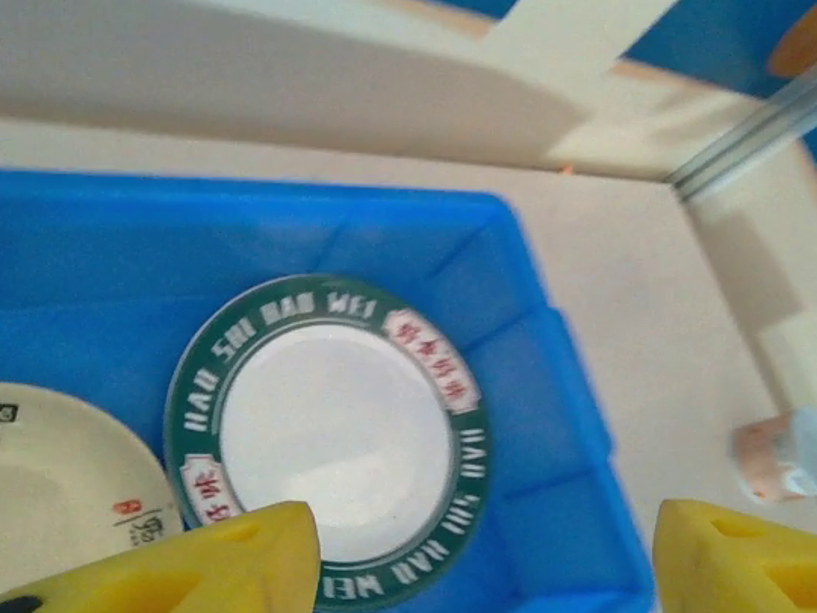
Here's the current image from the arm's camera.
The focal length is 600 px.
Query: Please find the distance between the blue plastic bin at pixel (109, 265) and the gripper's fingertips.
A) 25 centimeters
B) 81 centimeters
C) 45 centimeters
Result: A)
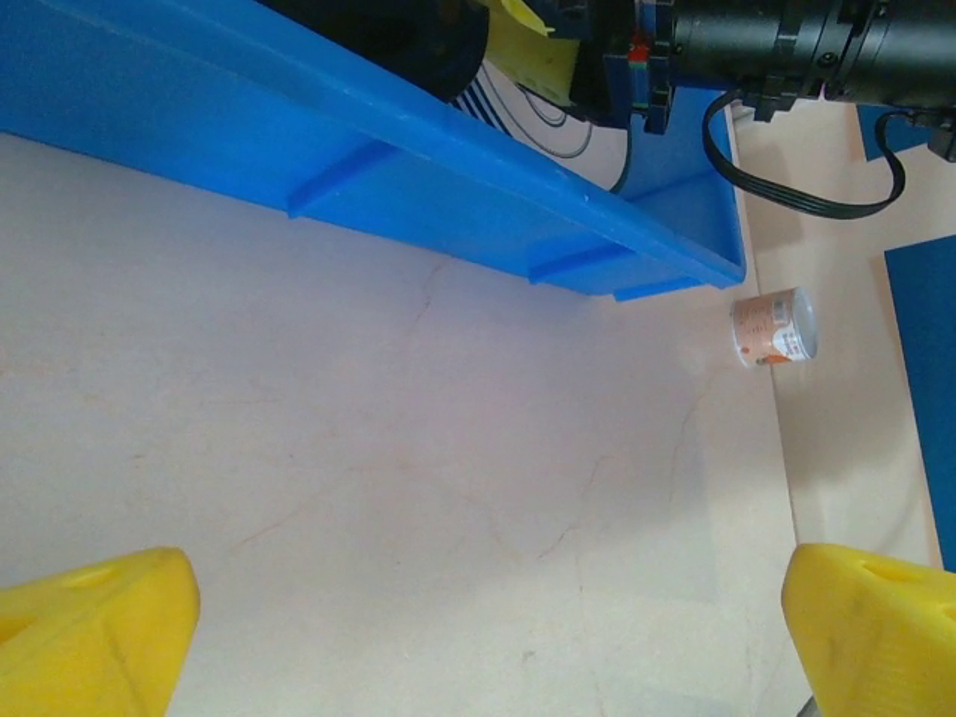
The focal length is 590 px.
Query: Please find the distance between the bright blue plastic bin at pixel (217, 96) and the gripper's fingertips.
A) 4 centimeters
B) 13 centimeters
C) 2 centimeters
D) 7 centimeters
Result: B)
